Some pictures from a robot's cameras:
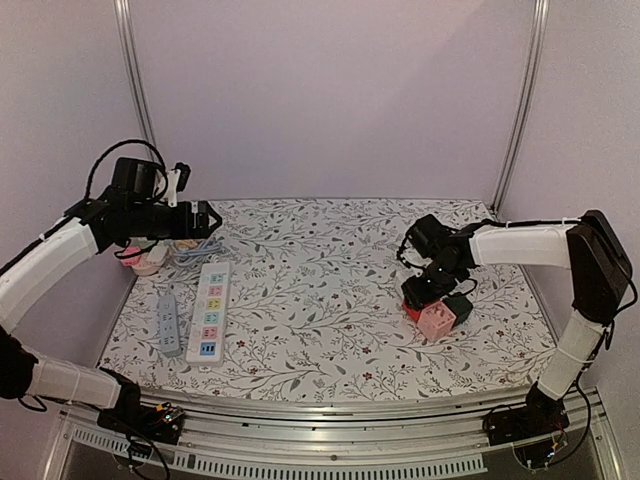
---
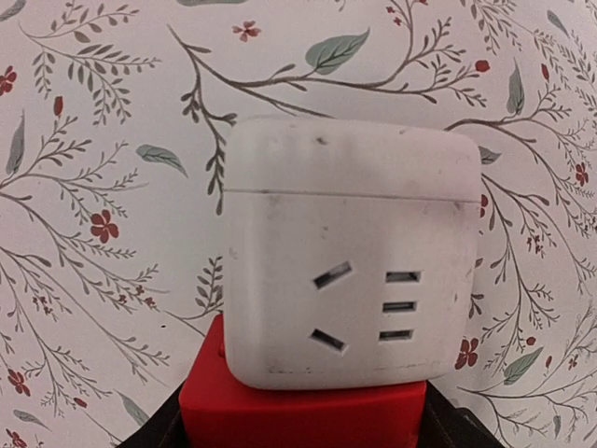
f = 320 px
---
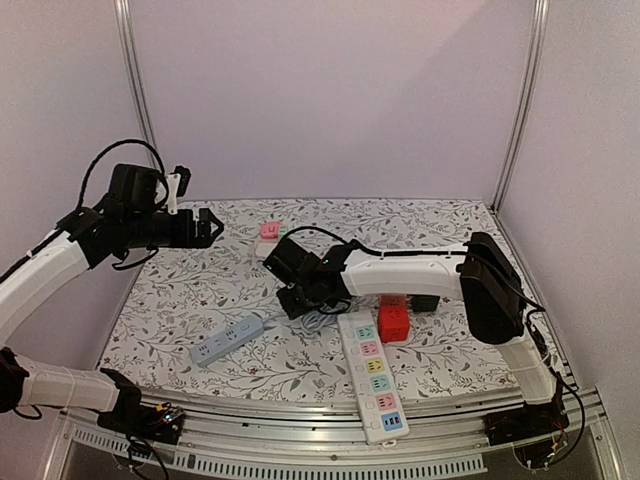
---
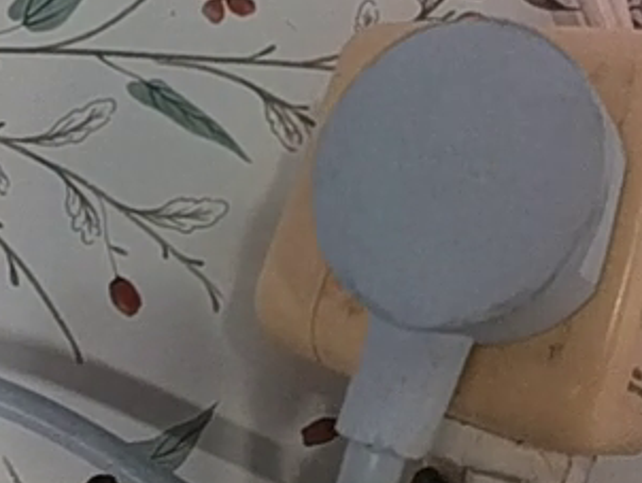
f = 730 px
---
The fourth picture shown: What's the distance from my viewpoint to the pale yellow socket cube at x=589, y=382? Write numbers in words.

eight centimetres

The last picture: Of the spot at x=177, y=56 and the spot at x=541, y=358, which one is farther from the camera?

the spot at x=177, y=56

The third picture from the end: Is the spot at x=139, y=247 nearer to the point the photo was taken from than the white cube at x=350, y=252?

no

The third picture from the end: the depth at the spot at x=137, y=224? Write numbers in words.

twelve centimetres

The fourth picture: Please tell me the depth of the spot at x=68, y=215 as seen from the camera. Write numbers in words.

fourteen centimetres

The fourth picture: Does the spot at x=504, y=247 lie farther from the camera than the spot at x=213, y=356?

no

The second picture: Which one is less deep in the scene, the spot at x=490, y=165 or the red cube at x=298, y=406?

the red cube at x=298, y=406

